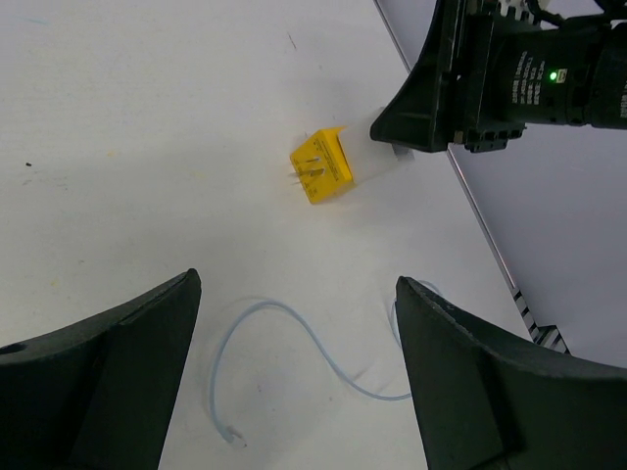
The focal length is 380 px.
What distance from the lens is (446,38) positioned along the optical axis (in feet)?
0.787

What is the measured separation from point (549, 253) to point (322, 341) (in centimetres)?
47.3

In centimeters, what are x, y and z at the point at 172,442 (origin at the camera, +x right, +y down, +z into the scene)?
(-9.7, 14.2, 26.4)

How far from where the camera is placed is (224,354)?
30.6 cm

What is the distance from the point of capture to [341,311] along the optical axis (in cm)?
39.0

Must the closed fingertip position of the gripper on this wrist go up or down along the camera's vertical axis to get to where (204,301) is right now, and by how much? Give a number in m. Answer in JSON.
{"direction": "down", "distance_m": 0.034}

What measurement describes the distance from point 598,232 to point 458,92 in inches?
18.48

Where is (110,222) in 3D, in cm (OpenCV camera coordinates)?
(-15.2, -1.1, 28.6)

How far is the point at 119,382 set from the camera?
88 mm

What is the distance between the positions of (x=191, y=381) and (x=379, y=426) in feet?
0.641

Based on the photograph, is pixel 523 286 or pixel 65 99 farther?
pixel 523 286

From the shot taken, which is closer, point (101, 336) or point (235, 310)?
point (101, 336)

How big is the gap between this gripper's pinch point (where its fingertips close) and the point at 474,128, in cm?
17.7

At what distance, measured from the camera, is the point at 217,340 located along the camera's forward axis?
30.6 cm

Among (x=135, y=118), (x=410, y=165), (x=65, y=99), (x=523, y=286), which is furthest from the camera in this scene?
(x=523, y=286)

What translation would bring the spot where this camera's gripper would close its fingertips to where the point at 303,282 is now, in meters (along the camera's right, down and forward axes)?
(-0.003, 0.026, 0.225)

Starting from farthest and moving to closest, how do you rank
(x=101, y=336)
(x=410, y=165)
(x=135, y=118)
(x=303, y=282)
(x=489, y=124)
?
1. (x=410, y=165)
2. (x=303, y=282)
3. (x=135, y=118)
4. (x=489, y=124)
5. (x=101, y=336)

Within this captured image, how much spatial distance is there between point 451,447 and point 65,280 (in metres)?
0.261

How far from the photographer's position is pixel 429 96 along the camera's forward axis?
273mm

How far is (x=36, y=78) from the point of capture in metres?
0.287

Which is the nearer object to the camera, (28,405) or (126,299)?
(28,405)

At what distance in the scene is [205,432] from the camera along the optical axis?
279mm

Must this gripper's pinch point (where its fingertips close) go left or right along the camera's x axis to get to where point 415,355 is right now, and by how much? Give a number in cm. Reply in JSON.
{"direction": "right", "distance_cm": 3.9}

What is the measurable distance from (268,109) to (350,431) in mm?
338

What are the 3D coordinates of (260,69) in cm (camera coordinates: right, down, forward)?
(-5.9, -19.2, 43.5)

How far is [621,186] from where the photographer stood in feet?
1.770

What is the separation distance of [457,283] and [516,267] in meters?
0.220
